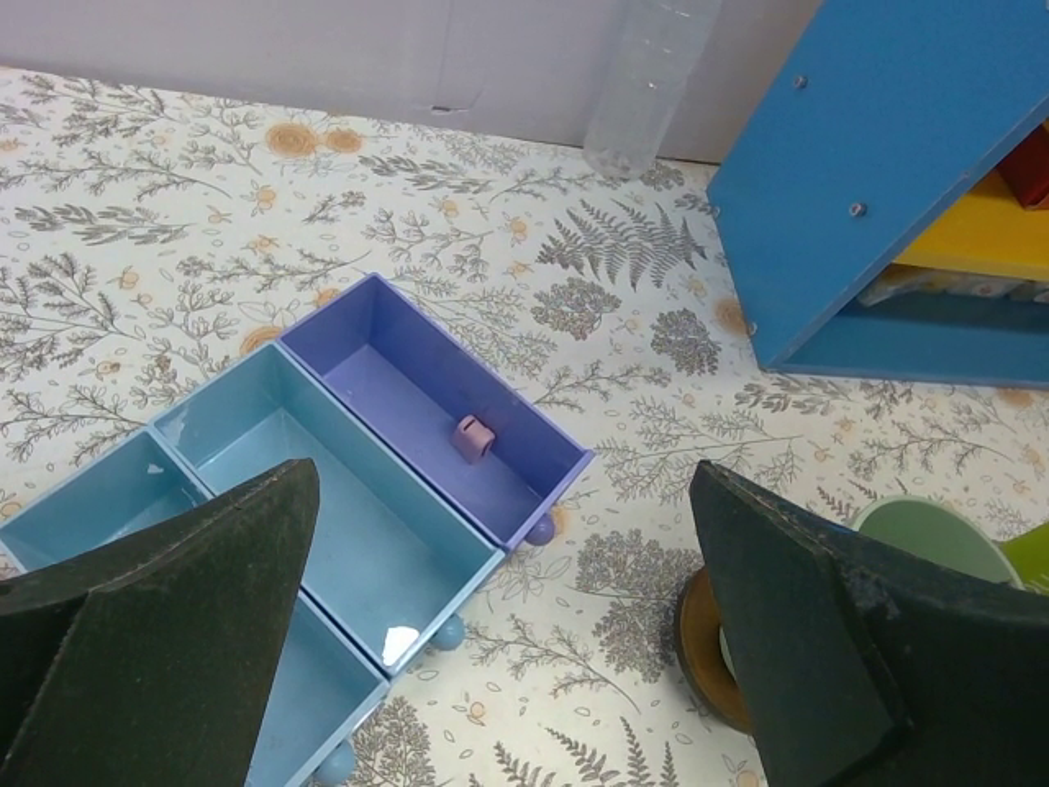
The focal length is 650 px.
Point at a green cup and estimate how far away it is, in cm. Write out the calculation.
Location: (915, 525)
Edge pixels: (868, 506), (1010, 562)
Size in the image = √((1010 − 868)² + (562 − 506)²) = 153 px
True size ≈ 6.7 cm
Distance = focal length × true size ÷ size in the image = 650 × 6.7 ÷ 153 = 28.5 cm
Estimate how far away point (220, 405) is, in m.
0.340
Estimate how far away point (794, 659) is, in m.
0.098
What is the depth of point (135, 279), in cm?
42.1
